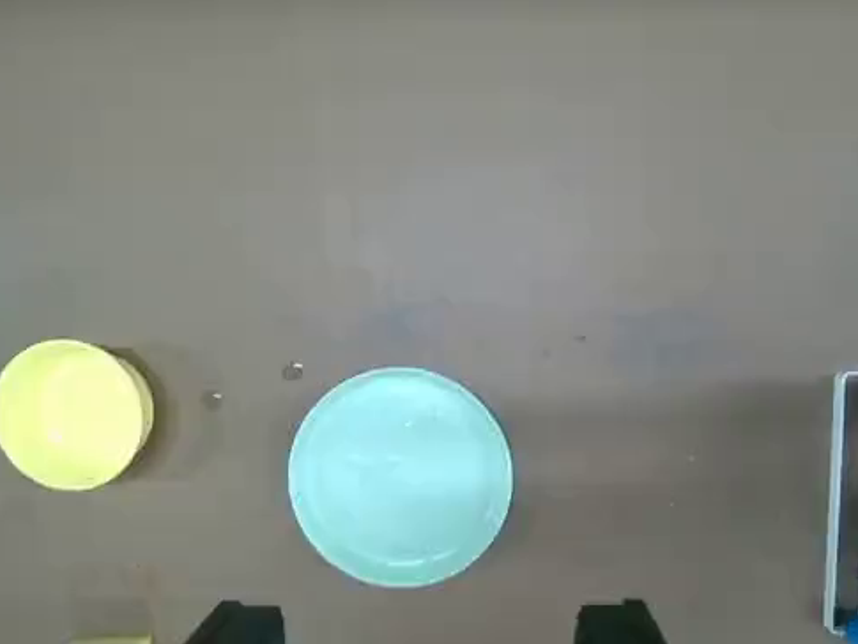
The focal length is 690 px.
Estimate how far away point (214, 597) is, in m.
0.595
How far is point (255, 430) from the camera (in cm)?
57.8
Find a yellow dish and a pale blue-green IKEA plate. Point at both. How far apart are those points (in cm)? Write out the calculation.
Yellow dish: pixel (73, 406), depth ≈ 57.1 cm
Pale blue-green IKEA plate: pixel (398, 464), depth ≈ 57.8 cm
Gap across the image ≈ 27.8 cm
Depth gap = 57.8 - 57.1 = 0.7 cm
Distance = √(gap across the image² + depth gap²) = √(27.8² + 0.7²) = 27.8 cm
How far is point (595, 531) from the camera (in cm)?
58.6
